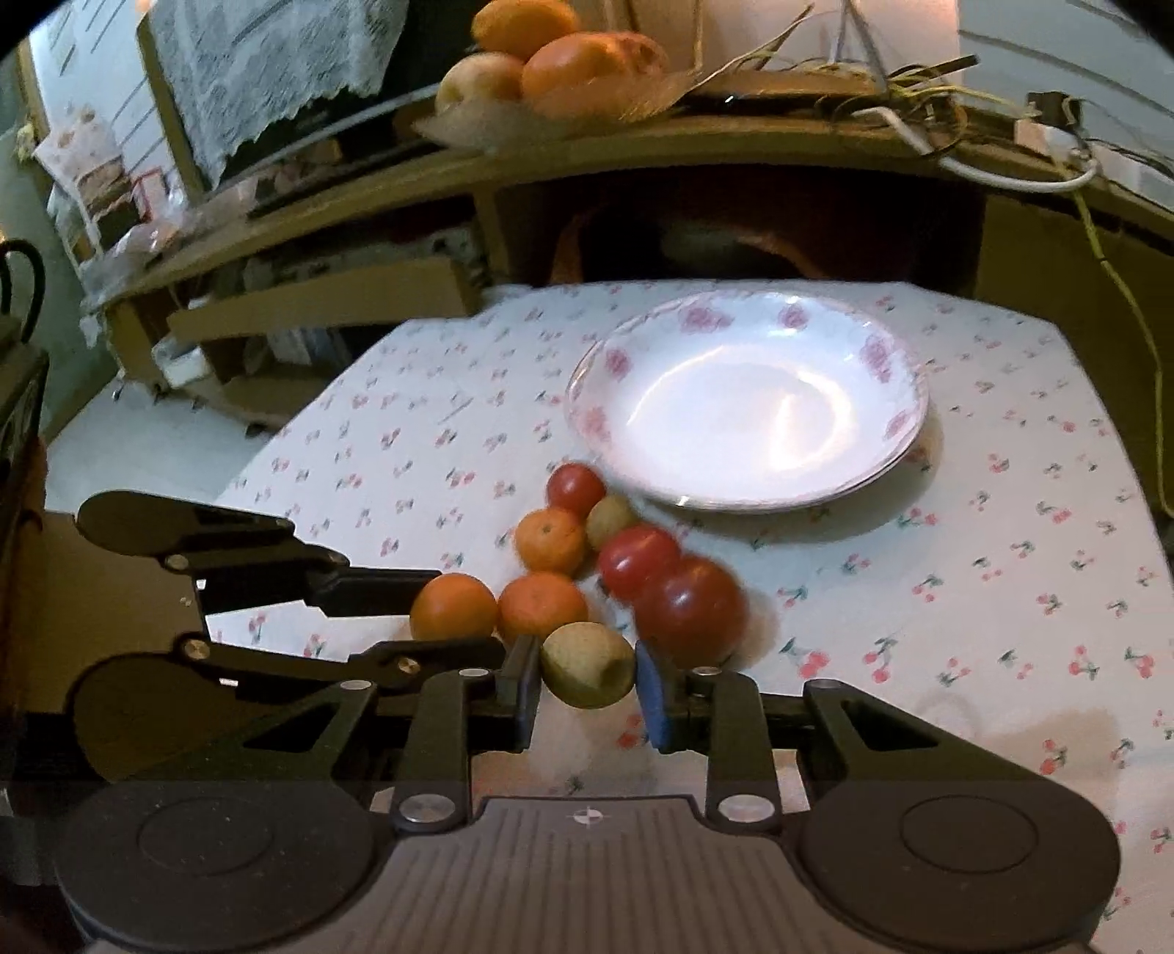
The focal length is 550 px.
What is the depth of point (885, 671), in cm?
16.9
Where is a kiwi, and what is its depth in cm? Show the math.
Location: (588, 664)
Endpoints: (587, 622), (587, 709)
Apparent span = 709 - 622 = 87 px
True span ≈ 2.2 cm
Distance = focal length · true span / apparent span = 550 · 2.2 / 87 = 13.9 cm
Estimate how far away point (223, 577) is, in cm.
13.5
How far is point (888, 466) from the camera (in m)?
0.191
